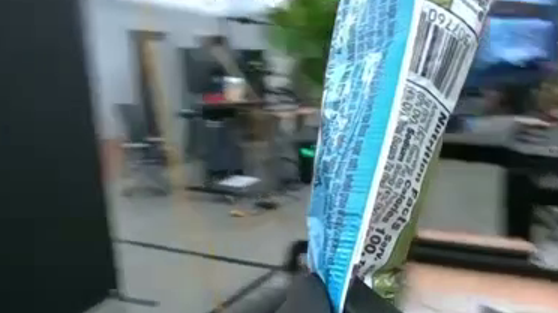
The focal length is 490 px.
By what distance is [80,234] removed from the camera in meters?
2.42

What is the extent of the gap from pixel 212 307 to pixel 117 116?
3.18 metres

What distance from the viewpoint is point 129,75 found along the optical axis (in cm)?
511.9

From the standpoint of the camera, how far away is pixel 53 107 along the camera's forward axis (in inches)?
89.35

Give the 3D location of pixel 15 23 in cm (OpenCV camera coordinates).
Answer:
(-111.7, -56.2, 210.5)

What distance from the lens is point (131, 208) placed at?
4.69 m

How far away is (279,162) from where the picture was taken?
5210 millimetres

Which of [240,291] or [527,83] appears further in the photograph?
[240,291]

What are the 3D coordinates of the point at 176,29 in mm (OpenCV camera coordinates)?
(-1056, -1295, 5120)

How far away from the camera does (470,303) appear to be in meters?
0.61

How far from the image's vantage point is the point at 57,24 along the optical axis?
7.532 ft

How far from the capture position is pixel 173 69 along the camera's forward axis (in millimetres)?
5143

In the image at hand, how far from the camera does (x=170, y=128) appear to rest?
5.18 meters

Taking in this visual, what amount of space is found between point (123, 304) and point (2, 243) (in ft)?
2.64

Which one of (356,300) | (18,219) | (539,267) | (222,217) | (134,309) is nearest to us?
(356,300)

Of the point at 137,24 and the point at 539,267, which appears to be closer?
the point at 539,267

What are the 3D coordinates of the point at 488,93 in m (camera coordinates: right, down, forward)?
(0.574, -0.171, 1.352)

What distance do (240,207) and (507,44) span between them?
343.1 centimetres

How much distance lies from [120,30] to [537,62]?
4403mm

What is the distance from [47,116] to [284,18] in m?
1.99

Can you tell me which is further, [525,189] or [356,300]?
[525,189]

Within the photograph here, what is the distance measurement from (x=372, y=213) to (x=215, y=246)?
3522 millimetres

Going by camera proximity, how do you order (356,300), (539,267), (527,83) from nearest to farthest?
(356,300), (539,267), (527,83)
